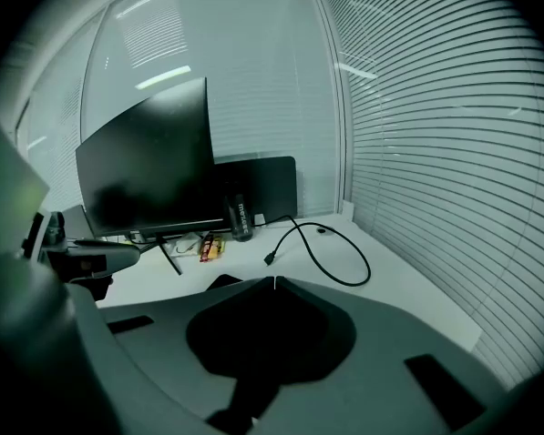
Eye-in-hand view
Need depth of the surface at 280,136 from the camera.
45.5 centimetres

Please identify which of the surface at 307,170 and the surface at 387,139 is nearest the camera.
the surface at 387,139

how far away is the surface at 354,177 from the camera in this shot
51.4 centimetres

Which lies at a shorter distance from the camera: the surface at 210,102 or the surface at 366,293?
the surface at 366,293

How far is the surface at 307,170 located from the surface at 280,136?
17.1 centimetres

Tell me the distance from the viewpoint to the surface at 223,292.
7.4 centimetres

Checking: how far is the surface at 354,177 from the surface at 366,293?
46.4 centimetres

